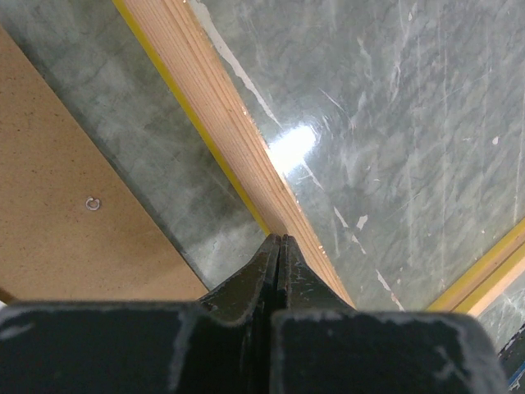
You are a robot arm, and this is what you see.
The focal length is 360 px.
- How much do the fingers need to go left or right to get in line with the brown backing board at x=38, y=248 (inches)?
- 3.3 in left
